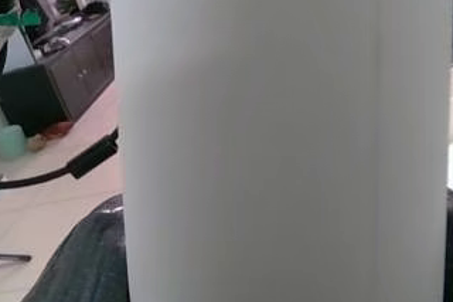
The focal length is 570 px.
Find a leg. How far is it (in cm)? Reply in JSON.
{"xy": [279, 142], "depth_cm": 5.5}
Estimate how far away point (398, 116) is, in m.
0.057
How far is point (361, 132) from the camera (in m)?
0.056
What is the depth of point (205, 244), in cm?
5.7
